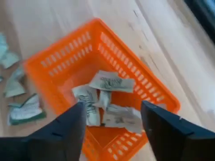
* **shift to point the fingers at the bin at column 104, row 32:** 0.3 in left, then 1.9 in up.
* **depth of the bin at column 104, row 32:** 7.8 in.
